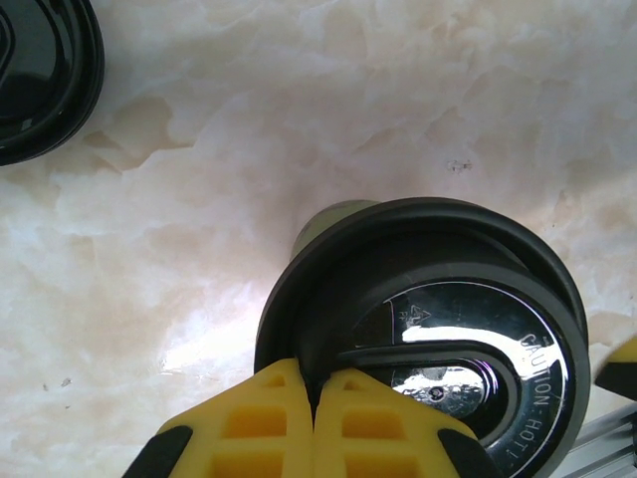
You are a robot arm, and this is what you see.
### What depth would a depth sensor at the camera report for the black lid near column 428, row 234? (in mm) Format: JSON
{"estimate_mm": 92}

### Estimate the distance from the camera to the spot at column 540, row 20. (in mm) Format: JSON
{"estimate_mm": 201}

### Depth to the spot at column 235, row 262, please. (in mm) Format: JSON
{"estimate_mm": 198}

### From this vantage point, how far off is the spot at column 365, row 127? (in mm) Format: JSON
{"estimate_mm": 196}

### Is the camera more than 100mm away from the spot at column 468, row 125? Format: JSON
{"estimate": true}

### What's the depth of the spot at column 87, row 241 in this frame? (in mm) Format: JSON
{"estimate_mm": 181}

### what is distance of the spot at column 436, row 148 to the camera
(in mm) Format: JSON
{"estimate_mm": 206}

